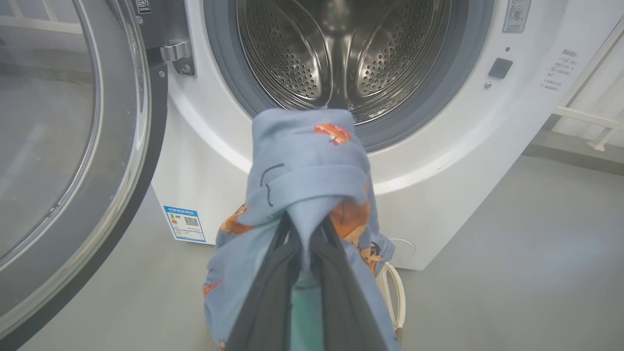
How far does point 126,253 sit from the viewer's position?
50.5 cm

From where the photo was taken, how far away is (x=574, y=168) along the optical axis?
113.8cm

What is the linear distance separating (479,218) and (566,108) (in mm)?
913

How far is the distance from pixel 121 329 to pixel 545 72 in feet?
2.382

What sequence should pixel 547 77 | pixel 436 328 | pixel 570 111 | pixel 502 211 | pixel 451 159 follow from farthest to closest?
1. pixel 570 111
2. pixel 502 211
3. pixel 436 328
4. pixel 451 159
5. pixel 547 77

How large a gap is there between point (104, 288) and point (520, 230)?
1.088 meters

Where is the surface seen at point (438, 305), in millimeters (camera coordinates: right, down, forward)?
(275, 288, 516)

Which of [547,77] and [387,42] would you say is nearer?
[547,77]

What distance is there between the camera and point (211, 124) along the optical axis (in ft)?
1.171

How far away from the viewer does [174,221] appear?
481mm

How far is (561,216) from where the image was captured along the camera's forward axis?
2.701 ft

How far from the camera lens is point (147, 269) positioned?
48.8cm

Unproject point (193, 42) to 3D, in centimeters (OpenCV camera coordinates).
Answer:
(-14.2, -15.7, 29.1)

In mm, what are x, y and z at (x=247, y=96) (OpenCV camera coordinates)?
(-86, -102, 331)

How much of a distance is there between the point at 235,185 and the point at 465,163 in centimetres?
36.5

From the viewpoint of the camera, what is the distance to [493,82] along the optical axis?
300 millimetres

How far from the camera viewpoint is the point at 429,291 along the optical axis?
1.767 ft

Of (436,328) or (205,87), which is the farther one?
(436,328)

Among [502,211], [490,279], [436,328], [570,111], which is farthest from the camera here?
[570,111]

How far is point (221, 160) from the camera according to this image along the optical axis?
380mm

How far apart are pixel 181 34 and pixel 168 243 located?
17.57 inches

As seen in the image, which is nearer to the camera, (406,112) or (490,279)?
(406,112)
